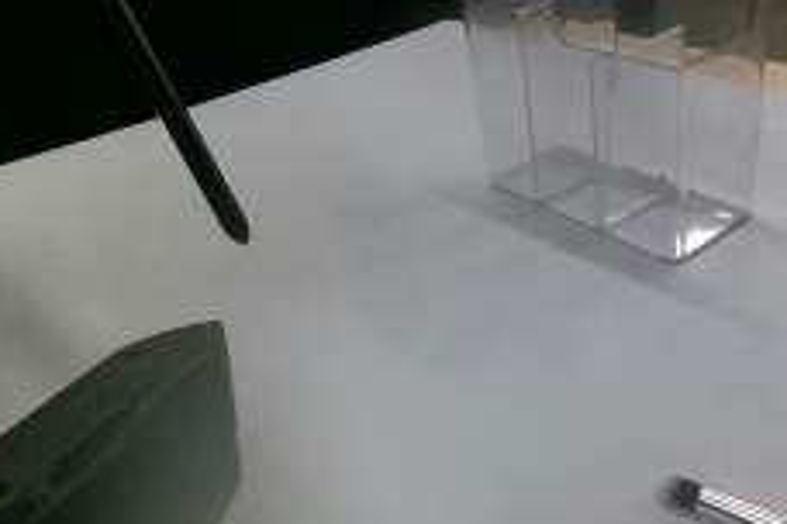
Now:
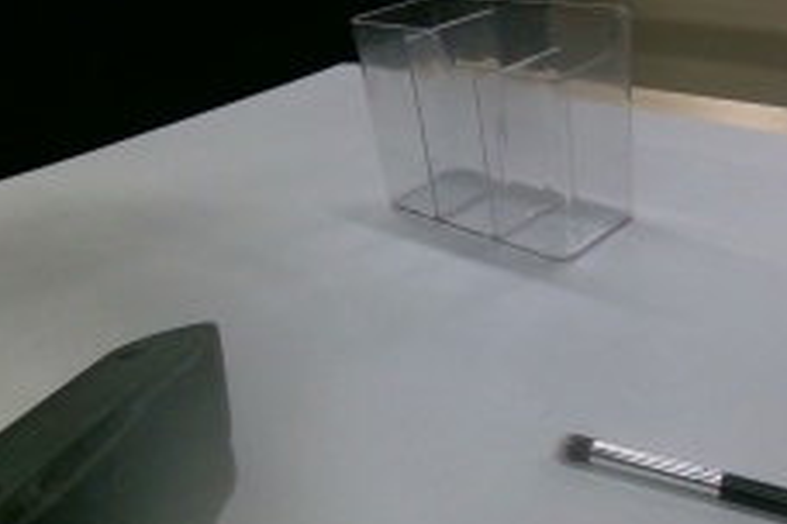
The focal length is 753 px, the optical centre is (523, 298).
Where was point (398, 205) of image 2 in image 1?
[497, 184]
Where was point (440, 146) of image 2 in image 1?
[545, 125]
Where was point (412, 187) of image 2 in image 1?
[513, 166]
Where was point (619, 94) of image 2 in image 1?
[750, 84]
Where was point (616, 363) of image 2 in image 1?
[727, 392]
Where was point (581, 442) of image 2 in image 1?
[687, 489]
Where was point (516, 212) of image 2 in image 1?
[623, 206]
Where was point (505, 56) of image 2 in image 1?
[623, 34]
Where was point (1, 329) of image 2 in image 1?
[97, 295]
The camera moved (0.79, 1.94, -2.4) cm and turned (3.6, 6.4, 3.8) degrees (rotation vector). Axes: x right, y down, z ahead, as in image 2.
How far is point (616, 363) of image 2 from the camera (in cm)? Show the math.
Match in image 1: (727, 392)
Lens distortion: small
With the camera's turn undone = (727, 392) rotated by (-3.6, -6.4, -3.8) degrees = (648, 427)
Parallax in y = 427 - 363 = 64 px
Pixels from centre = 427 - 298 = 129 px
Depth = (focal length × move down - pixels from centre × move ahead) / parallax = (753 × 1.94 - 129 × (-2.4)) / 64 = (1460.82 - (-309.6)) / 64 = 1770.42 / 64 = 27.7 cm
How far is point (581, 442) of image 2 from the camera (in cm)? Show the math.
Match in image 1: (687, 489)
Lens distortion: small
With the camera's turn undone = (687, 489) rotated by (-3.6, -6.4, -3.8) degrees = (617, 528)
Parallax in y = 528 - 442 = 86 px
Pixels from centre = 528 - 298 = 230 px
Depth = (focal length × move down - pixels from centre × move ahead) / parallax = (753 × 1.94 - 230 × (-2.4)) / 86 = (1460.82 - (-552)) / 86 = 2012.82 / 86 = 23.4 cm
